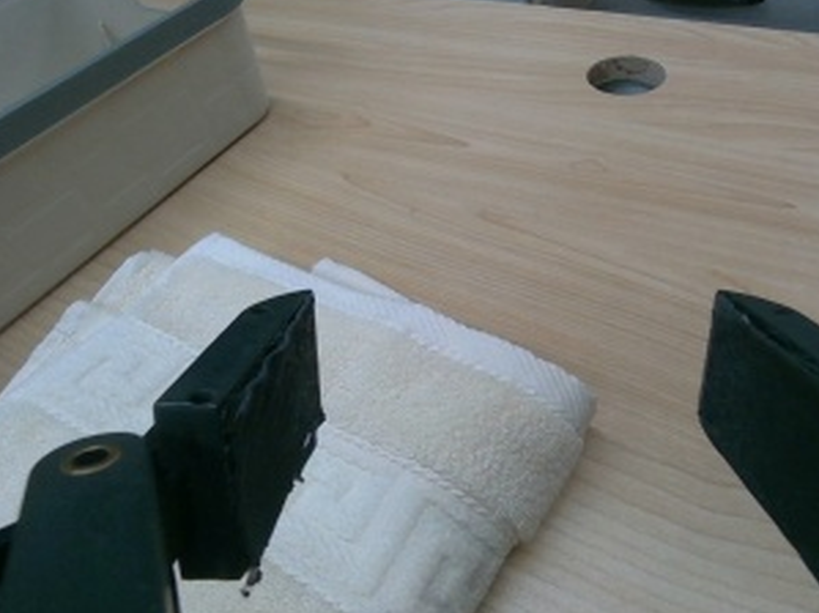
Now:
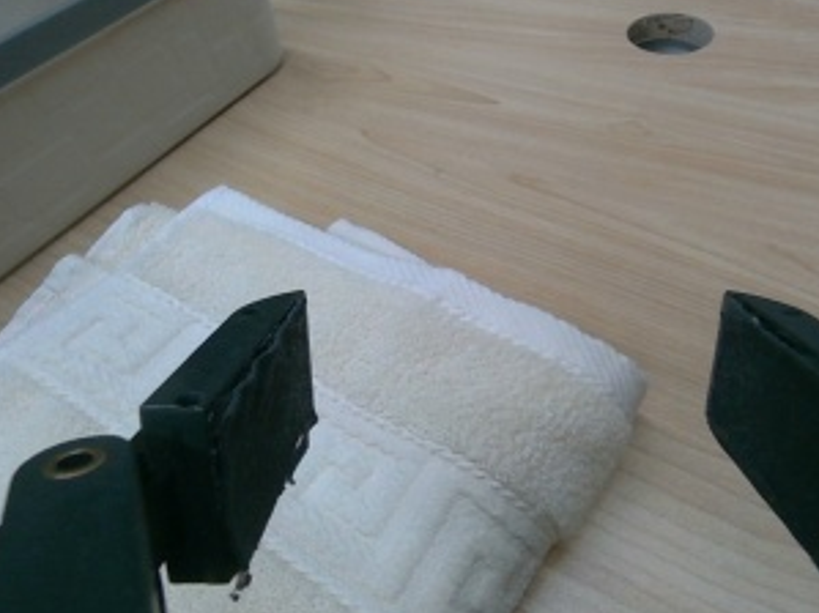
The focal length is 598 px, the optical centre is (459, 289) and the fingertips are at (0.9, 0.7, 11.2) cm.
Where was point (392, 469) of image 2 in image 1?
[369, 483]
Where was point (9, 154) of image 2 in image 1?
[19, 209]
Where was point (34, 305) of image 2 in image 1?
[47, 348]
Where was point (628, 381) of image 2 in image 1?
[578, 399]
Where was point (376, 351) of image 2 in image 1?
[355, 379]
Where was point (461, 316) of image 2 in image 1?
[429, 346]
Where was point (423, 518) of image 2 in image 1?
[395, 524]
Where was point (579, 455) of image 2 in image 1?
[533, 466]
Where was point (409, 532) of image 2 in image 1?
[384, 537]
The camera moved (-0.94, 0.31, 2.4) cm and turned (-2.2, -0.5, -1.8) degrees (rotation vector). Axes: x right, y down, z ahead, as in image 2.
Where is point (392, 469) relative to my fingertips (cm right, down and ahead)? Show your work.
Same point in image 1: (369, 483)
Lens distortion: small
Without the rotation = (369, 483) rotated by (2.2, 0.5, 1.8) degrees = (370, 455)
Parallax in x = 370 − 392 = -22 px
Pixels from centre = 370 − 459 = -89 px
Depth = (focal length × move right − pixels from centre × move ahead) ÷ parallax = (598 × (-0.94) − (-89) × 2.4) ÷ (-22) = (-562.12 − (-213.6)) ÷ (-22) = -348.52 ÷ (-22) = 15.8 cm
Right of the camera = (x − centre x) × depth ÷ focal length = (392 − 459) × 15.8 ÷ 598 = -1.8 cm
Down from the camera = (y − centre y) × depth ÷ focal length = (469 − 289) × 15.8 ÷ 598 = 4.8 cm
From the fingertips = (right, down, depth) − fingertips = (-1.8, 4.8, 15.8) − (0.9, 0.7, 11.2) = (-2.7, 4.1, 4.6) cm
Between the fingers? no
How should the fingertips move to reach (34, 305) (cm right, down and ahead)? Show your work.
Same point in image 1: (47, 348)
Lens distortion: small
Without the rotation = (47, 348) rotated by (2.2, 0.5, 1.8) degrees = (54, 312)
Parallax in x = 54 − 34 = 20 px
Pixels from centre = 54 − 459 = -405 px
Depth = (focal length × move right − pixels from centre × move ahead) ÷ parallax = (598 × (-0.94) − (-405) × 2.4) ÷ 20 = (-562.12 − (-972)) ÷ 20 = 409.88 ÷ 20 = 20.5 cm
Right of the camera = (x − centre x) × depth ÷ focal length = (34 − 459) × 20.5 ÷ 598 = -14.6 cm
Down from the camera = (y − centre y) × depth ÷ focal length = (305 − 289) × 20.5 ÷ 598 = 0.5 cm
From the fingertips = (right, down, depth) − fingertips = (-14.6, 0.5, 20.5) − (0.9, 0.7, 11.2) = (-15.5, -0.2, 9.3) cm
Between the fingers? no
